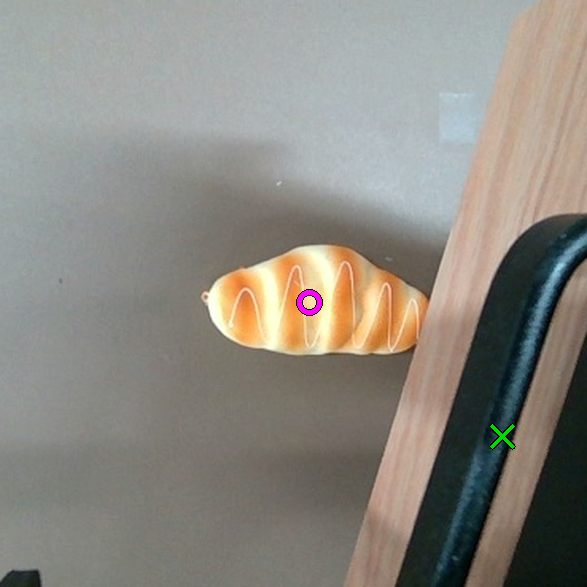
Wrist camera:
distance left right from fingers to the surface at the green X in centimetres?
5.0cm to the right to line up with the surface at the green X.

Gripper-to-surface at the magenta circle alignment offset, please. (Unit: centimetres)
I'd say 3.6cm to the right and 4.9cm up.

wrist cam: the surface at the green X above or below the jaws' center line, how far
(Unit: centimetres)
You need 4.8cm up.

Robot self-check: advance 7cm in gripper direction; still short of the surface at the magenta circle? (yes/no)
Yes

